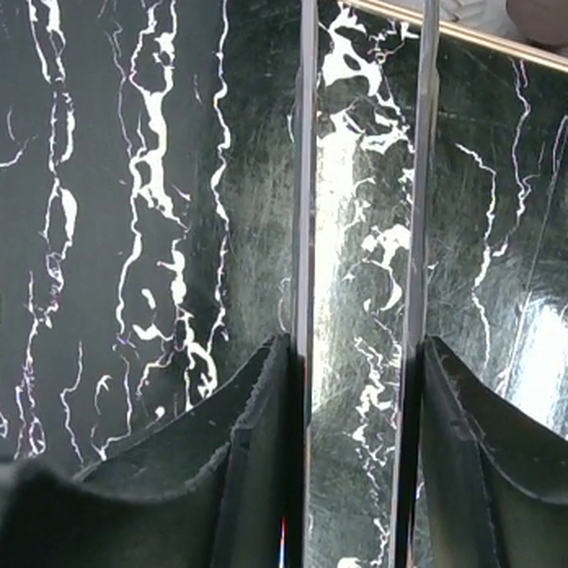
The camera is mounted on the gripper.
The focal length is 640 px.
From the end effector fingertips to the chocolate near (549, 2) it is 162 millimeters.
